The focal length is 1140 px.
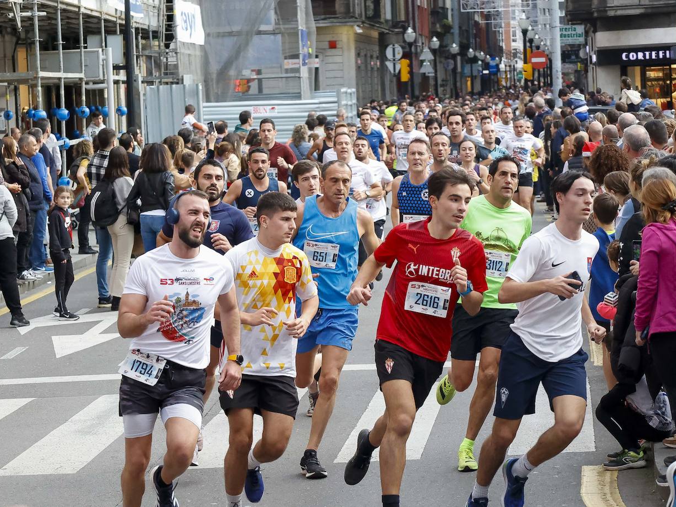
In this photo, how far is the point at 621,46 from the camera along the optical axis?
173 ft

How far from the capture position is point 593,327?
626 centimetres

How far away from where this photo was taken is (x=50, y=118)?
86.4 ft

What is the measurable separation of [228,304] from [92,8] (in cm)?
1954

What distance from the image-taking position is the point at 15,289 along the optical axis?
41.0 ft

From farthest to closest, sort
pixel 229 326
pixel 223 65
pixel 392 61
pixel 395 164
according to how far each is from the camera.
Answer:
pixel 392 61, pixel 223 65, pixel 395 164, pixel 229 326

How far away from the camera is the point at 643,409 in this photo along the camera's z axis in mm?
6650

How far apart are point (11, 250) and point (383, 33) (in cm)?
5457

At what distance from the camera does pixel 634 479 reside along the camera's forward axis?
669 centimetres

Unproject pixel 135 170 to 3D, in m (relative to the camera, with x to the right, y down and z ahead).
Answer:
(-2.76, -1.13, 15.68)

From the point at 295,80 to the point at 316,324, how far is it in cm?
2815

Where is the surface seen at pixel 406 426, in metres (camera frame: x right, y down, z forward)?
(0.35, 0.88, 5.81)

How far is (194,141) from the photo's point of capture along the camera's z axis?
16.6 metres

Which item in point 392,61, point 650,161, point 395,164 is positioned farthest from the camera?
point 392,61

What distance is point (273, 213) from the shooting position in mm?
6361

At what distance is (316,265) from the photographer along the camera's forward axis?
25.4ft

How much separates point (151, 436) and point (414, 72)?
72.9 meters

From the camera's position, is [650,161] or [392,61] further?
[392,61]

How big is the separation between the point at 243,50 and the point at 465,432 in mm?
27493

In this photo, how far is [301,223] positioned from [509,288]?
235cm

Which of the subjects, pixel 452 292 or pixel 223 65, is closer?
pixel 452 292

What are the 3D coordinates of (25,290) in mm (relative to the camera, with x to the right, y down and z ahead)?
(-4109, 484, 15093)

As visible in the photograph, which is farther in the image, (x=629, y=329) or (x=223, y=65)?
(x=223, y=65)
